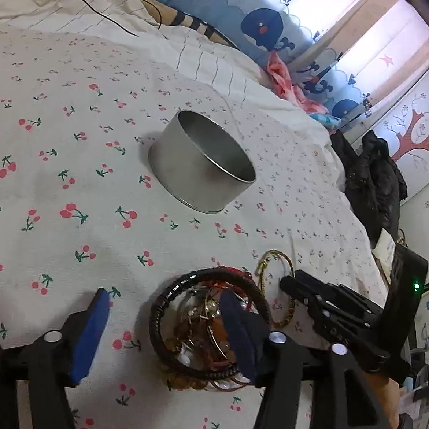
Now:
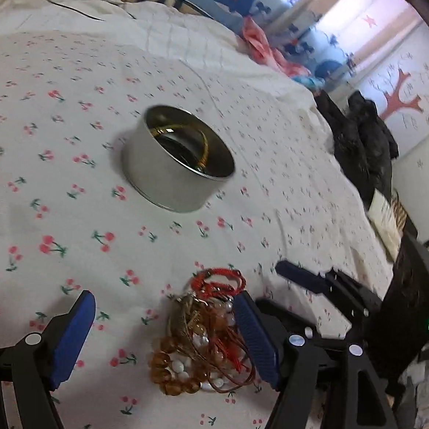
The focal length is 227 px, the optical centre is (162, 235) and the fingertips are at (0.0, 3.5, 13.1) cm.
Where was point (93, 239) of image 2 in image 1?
[117, 213]
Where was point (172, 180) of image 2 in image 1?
[197, 176]
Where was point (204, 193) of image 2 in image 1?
[224, 199]
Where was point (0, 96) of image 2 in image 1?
[43, 79]
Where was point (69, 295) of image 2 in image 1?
[82, 262]
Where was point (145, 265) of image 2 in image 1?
[163, 249]
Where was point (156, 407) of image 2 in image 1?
[158, 402]
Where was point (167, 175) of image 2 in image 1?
[194, 170]
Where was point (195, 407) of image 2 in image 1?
[199, 409]
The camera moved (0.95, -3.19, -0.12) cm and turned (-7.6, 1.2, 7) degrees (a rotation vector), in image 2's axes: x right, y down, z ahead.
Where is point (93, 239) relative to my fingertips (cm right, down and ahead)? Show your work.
Same point in image 1: (117, 213)
Lens distortion: small
Corrected for the turn = (117, 213) rotated by (7.6, -1.2, -7) degrees = (107, 188)
Disparity in y = 188 - 239 = -51 px
Pixels from centre = 188 - 235 = -47 px
Depth = (focal length * move down - pixels from centre * move ahead) / disparity = (227 * (-3.19) - (-47) * (-0.12)) / (-51) = (-724.13 - 5.64) / (-51) = -729.77 / (-51) = 14.3 cm
Right of the camera ≈ -4.5 cm
Down from the camera ≈ 0.2 cm
From the fingertips = (right, down, depth) - fingertips = (-4.5, 0.2, 14.3) - (0.0, 3.5, 13.1) = (-4.5, -3.3, 1.2) cm
Between the fingers? no
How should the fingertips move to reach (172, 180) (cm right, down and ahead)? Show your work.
Same point in image 1: (197, 176)
Lens distortion: small
Corrected for the turn = (197, 176) rotated by (7.6, -1.2, -7) degrees = (184, 139)
Disparity in y = 139 - 180 = -41 px
Pixels from centre = 139 - 235 = -96 px
Depth = (focal length * move down - pixels from centre * move ahead) / disparity = (227 * (-3.19) - (-96) * (-0.12)) / (-41) = (-724.13 - 11.52) / (-41) = -735.65 / (-41) = 17.9 cm
Right of the camera ≈ 0.7 cm
Down from the camera ≈ -4.5 cm
From the fingertips = (right, down, depth) - fingertips = (0.7, -4.5, 17.9) - (0.0, 3.5, 13.1) = (0.7, -8.0, 4.8) cm
Between the fingers? no
